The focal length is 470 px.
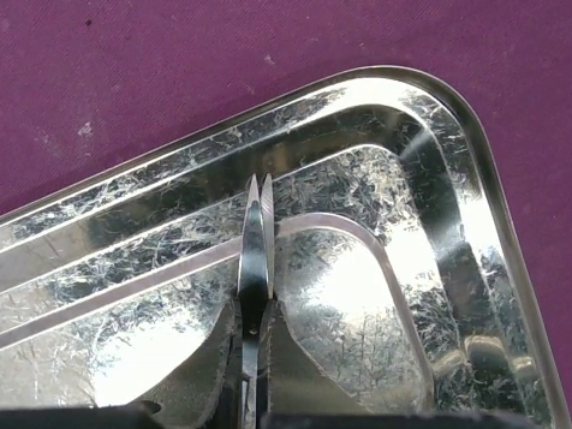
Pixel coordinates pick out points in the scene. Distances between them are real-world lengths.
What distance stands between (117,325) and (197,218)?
4.6 centimetres

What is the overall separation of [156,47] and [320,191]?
6.3cm

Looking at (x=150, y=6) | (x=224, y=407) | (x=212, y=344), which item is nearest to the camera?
(x=224, y=407)

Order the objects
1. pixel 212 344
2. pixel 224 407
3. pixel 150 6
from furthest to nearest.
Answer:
pixel 150 6
pixel 212 344
pixel 224 407

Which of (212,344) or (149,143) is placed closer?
(212,344)

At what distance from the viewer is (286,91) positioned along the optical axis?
0.14 meters

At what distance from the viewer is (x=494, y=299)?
15.0cm

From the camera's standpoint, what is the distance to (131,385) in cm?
15.8

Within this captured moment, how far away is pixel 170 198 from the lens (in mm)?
143

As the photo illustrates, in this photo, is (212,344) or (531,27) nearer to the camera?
(212,344)

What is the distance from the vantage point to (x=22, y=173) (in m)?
0.14

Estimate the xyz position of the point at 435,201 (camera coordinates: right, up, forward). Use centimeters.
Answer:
(4.6, 0.4, 14.4)

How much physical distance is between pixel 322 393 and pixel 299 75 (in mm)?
92

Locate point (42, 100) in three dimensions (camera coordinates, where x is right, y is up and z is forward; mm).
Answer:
(-72, 33, 138)

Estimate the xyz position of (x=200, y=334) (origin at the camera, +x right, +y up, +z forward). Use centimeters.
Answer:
(-2.8, -4.0, 15.4)

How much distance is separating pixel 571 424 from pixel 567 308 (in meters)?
0.04

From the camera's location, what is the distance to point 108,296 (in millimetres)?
150

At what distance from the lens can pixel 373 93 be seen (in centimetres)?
13.6

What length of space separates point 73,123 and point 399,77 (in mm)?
97

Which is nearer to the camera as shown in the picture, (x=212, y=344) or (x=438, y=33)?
(x=212, y=344)

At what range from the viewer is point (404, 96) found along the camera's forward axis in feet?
0.45

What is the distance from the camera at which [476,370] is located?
0.16 m

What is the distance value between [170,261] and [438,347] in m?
0.09
